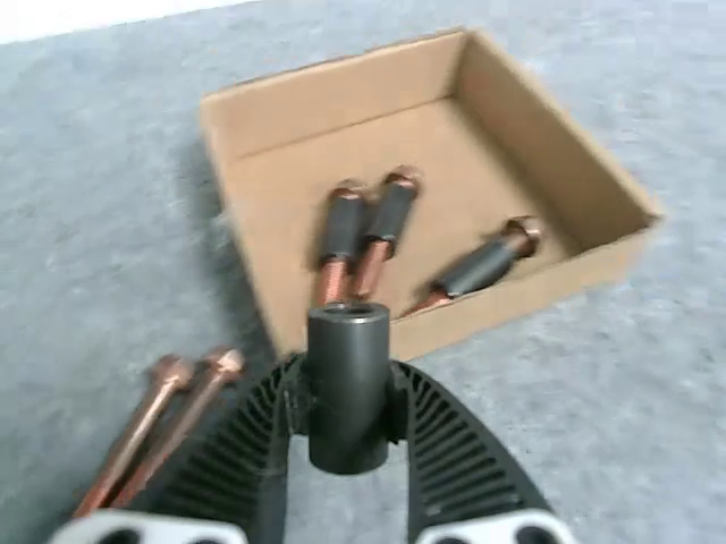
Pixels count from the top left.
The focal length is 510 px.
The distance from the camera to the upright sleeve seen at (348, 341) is 0.098 m.
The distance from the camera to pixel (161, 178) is 0.274 m.
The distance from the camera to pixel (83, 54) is 0.355 m.
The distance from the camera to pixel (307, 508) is 0.173 m.
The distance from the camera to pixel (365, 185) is 0.263 m.
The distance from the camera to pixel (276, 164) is 0.274 m.
